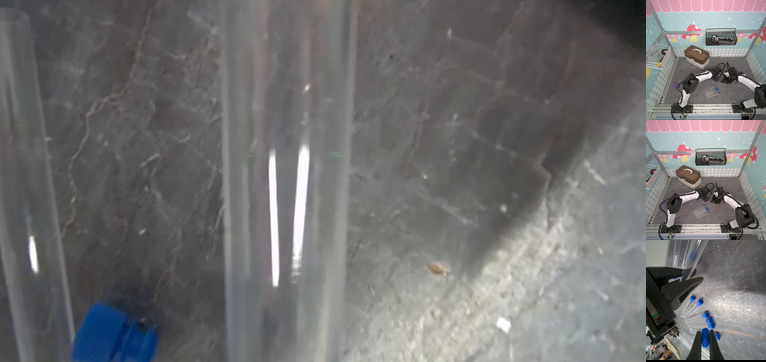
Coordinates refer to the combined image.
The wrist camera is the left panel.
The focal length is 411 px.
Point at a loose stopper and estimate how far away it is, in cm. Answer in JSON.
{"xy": [114, 336], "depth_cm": 11.2}
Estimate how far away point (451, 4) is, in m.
0.114
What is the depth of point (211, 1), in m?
0.115
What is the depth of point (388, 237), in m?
0.119
